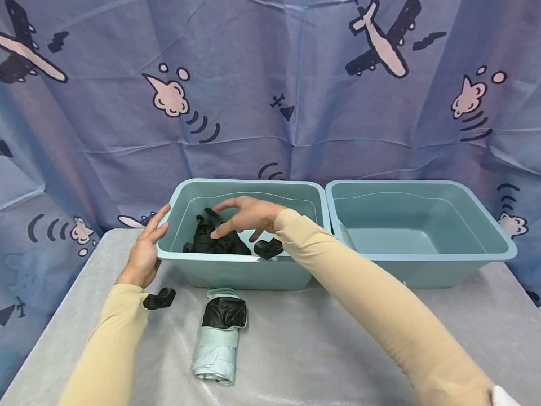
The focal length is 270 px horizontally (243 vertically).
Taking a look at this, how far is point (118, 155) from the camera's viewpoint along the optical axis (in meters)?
0.60

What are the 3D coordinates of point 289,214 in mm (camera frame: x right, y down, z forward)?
(27, 19, 381)

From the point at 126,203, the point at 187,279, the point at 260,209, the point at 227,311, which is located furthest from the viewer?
the point at 126,203

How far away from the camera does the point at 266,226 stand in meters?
0.41

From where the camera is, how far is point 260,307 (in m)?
0.57

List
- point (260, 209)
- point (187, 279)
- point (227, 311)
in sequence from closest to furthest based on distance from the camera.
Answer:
point (260, 209) → point (227, 311) → point (187, 279)

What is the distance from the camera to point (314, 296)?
0.57m

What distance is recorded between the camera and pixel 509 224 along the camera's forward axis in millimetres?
615

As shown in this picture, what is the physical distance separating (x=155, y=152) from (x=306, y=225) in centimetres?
42.6

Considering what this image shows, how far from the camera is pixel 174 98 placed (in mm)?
525

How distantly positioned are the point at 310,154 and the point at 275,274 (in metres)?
0.30

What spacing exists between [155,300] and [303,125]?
17.14 inches

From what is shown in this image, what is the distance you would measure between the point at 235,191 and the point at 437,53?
1.581ft

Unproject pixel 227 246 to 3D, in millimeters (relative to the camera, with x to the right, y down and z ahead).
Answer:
(-92, 104, 582)

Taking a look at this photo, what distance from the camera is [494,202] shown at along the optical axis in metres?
0.64

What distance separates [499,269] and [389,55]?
0.59 m

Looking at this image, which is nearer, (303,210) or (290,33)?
(290,33)

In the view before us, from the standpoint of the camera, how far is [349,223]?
775 millimetres

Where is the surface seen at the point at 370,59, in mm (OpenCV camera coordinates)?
(179, -281, 474)

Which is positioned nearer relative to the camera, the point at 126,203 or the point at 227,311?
the point at 227,311

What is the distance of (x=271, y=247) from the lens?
0.41 metres

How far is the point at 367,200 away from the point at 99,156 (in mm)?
650
